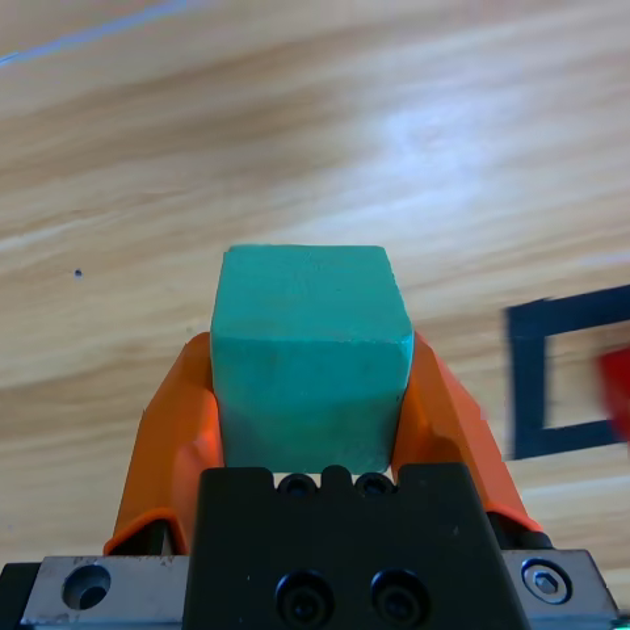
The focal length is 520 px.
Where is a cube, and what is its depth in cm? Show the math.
Position in the image: (309, 356)
Edge pixels: (211, 359), (411, 359)
Apparent span = 411 − 211 = 200 px
True span ≈ 4.2 cm
Distance from the camera = focal length × true span ÷ apparent span = 520 × 4.2 ÷ 200 = 10.9 cm
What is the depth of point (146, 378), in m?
0.270
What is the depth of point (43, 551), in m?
0.357
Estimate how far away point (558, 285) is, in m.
0.229
